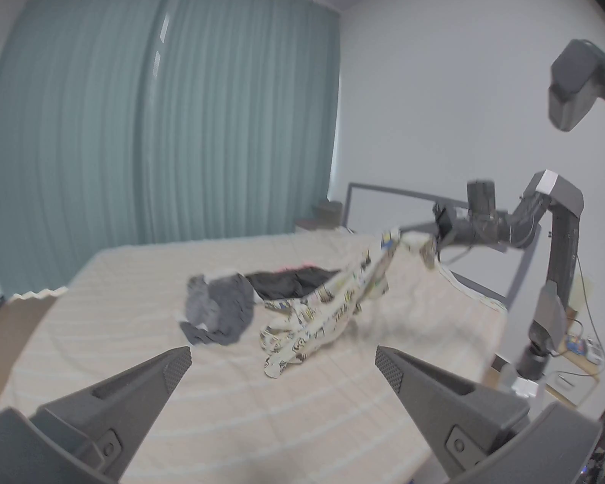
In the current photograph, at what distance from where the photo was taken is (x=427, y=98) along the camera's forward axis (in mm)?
1070

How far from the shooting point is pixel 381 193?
1.505m

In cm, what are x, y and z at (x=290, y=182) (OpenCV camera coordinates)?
(-10.9, -55.6, 181.2)

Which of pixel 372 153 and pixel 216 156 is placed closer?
pixel 216 156

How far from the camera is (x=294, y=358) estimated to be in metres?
0.424

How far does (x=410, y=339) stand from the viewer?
1.809 feet

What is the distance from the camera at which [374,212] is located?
61.93 inches

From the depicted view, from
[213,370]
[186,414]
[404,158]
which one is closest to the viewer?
[186,414]

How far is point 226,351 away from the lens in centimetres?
44.6

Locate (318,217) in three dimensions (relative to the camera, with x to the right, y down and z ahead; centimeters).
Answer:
(17.1, -25.7, 209.8)

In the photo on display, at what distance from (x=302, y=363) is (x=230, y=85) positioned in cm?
180.8

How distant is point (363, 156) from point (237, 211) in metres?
1.179

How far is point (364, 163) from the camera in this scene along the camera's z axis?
1.632 meters

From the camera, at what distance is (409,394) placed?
6.4cm

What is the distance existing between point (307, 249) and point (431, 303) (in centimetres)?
76.5

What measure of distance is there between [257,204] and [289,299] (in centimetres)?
120.7

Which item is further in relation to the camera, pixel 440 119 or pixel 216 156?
pixel 216 156

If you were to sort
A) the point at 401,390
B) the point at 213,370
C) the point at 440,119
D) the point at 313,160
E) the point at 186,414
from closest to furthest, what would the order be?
the point at 401,390 → the point at 186,414 → the point at 213,370 → the point at 440,119 → the point at 313,160

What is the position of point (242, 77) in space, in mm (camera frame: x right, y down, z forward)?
(-446, -1323, 1263)

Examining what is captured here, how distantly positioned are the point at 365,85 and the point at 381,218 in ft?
3.980

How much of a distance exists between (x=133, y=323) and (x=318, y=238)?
1256 millimetres

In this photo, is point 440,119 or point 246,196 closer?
point 440,119

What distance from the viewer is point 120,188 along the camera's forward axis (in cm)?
103.1
